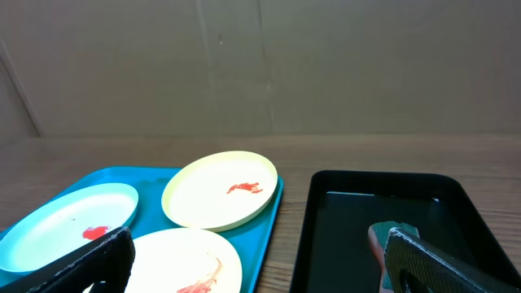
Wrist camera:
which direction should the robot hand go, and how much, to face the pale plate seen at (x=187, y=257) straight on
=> Left by 87 millimeters, then down by 188 millimeters
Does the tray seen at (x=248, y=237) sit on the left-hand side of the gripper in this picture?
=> Yes
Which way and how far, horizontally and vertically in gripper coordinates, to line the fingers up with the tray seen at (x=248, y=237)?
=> Left by 14 millimeters, then down by 181 millimeters
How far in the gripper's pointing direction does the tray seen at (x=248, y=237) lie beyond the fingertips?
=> About 192 millimeters
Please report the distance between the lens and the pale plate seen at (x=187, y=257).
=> About 322 millimeters
